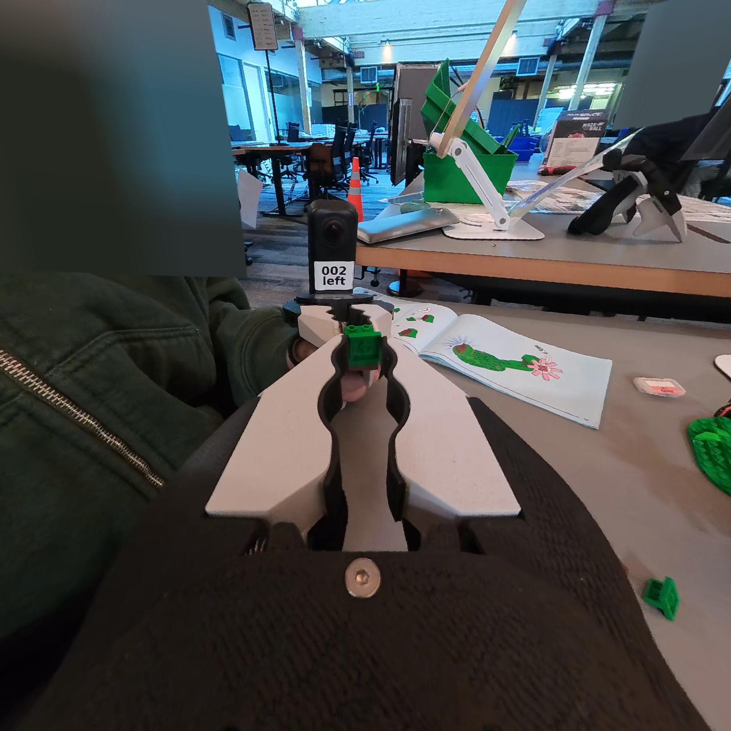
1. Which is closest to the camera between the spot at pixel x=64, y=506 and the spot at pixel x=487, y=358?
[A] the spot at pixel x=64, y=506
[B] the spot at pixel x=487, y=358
A
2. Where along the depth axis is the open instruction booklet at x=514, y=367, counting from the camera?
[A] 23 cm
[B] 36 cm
B
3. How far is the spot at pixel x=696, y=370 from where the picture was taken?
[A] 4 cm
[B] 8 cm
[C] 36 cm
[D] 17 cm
C
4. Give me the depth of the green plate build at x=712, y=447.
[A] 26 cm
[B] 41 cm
A
